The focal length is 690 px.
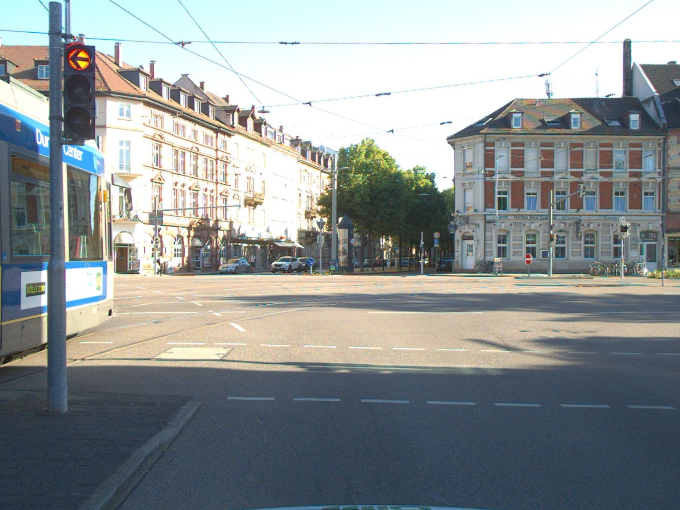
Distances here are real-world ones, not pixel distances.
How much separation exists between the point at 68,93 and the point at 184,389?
3054 millimetres

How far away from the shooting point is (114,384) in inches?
294

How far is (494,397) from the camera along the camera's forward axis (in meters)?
7.31

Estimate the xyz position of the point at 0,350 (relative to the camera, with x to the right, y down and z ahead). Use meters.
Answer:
(-3.62, 0.98, 7.32)

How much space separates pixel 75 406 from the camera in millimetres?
6399

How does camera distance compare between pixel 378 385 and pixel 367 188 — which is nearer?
pixel 378 385

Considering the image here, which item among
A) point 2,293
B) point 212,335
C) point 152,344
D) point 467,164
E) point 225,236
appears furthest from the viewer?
point 225,236

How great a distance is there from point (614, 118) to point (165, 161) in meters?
40.1

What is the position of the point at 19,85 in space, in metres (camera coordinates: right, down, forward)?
(-4.04, -2.04, 8.66)

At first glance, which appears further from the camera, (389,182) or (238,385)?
(389,182)

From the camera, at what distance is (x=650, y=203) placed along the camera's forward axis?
5877cm

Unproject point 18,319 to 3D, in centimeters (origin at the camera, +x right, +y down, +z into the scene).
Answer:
(-360, 69, 770)

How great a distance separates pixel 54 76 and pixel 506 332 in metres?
9.40

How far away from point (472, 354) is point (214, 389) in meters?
4.36

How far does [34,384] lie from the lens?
738cm

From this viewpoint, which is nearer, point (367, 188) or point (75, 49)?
point (75, 49)

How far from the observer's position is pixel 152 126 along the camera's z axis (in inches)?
2366

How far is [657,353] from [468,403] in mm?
5287

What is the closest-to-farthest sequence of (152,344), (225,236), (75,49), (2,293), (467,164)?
(75,49) < (2,293) < (152,344) < (467,164) < (225,236)

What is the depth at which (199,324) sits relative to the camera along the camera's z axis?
13.5 meters

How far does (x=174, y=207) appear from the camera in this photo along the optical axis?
2565 inches

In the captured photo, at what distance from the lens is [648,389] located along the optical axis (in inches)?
315

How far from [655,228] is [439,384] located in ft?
185
